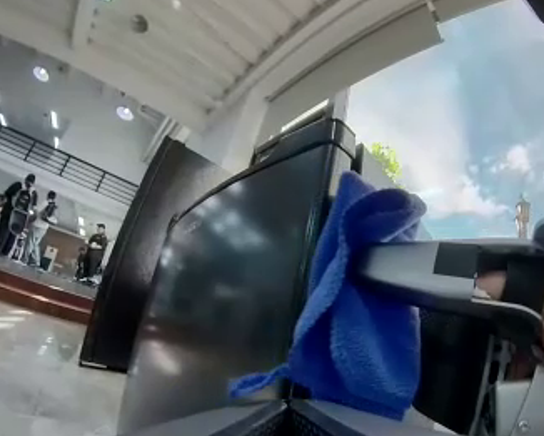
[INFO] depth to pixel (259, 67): 264cm
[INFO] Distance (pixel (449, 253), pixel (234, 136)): 250cm
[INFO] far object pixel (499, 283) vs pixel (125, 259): pixel (125, 259)
